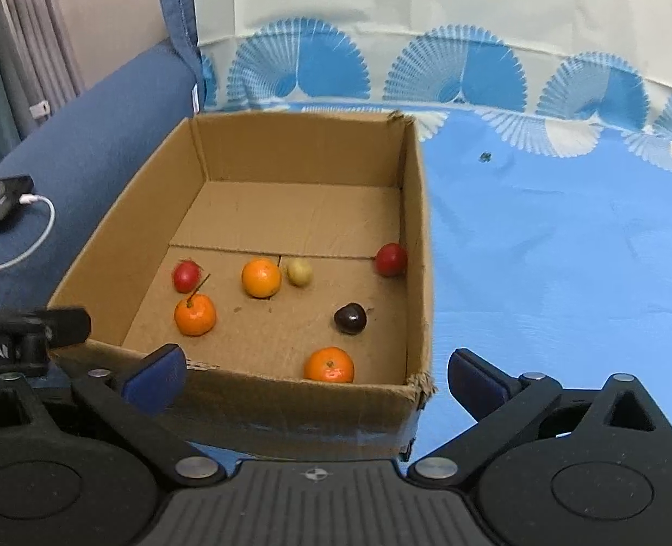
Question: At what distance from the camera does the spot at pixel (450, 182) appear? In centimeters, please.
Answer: 55.7 cm

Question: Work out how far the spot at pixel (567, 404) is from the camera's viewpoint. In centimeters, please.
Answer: 8.1 cm

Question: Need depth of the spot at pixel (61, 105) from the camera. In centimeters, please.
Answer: 84.2 cm

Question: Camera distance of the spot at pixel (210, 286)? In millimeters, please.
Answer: 414 mm

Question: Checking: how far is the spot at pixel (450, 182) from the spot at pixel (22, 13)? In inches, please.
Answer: 41.6 in

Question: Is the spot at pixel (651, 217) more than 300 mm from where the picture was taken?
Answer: yes

